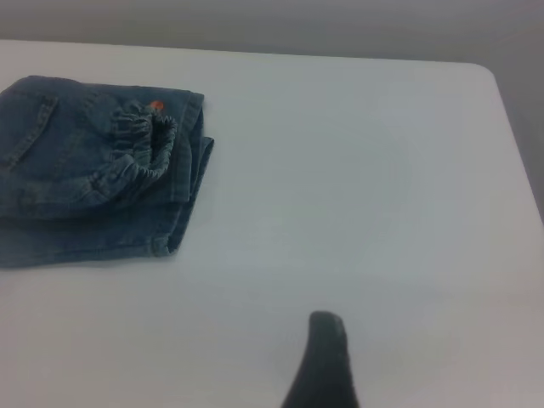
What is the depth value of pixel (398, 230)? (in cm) It's roughly 54.2 centimetres from the lens.
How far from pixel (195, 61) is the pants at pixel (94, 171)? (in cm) It comes to 25.8 centimetres.
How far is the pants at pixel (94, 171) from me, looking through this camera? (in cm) Its depth is about 55.5 centimetres.
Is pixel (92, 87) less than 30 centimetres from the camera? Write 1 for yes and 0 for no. 0
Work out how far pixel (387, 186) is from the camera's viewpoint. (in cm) Estimated at 58.2 centimetres.
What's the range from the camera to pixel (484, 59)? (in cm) Maybe 76.3 centimetres.
